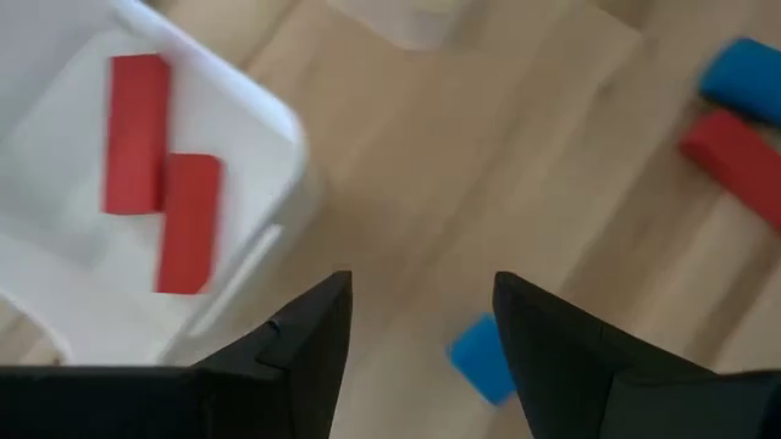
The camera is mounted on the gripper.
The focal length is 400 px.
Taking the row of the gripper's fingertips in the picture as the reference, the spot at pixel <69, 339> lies below it.
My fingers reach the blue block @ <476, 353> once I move 2.9 cm right, 6.7 cm down and 5.9 cm forward.
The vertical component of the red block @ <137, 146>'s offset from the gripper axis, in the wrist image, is 2.1 cm up.
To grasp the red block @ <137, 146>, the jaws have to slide left.
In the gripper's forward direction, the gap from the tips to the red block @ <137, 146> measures 12.3 cm.
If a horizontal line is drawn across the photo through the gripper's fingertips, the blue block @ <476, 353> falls below it.
